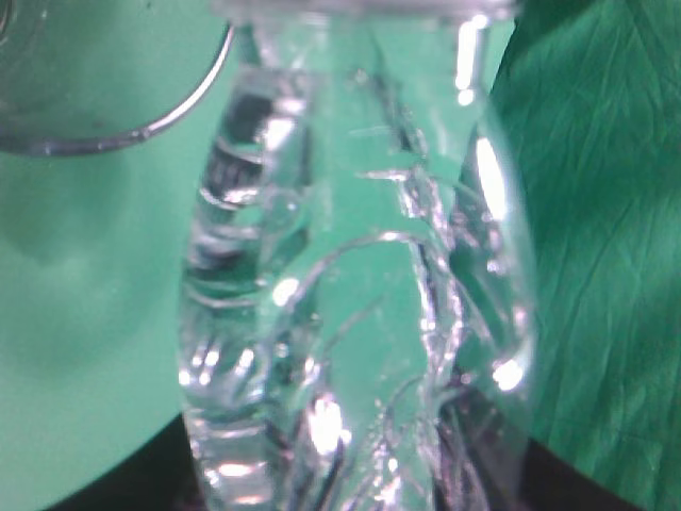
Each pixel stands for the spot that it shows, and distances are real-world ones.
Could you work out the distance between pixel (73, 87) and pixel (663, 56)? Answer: 49.7 centimetres
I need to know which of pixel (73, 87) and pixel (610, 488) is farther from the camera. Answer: pixel (610, 488)
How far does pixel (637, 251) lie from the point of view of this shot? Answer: 41.4 centimetres
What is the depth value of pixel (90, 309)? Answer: 16.9 centimetres
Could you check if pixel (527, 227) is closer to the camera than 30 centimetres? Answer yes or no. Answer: no
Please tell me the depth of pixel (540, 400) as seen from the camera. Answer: 40.1 centimetres
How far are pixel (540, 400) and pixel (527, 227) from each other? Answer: 14.1 centimetres
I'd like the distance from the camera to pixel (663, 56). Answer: 47.1 centimetres
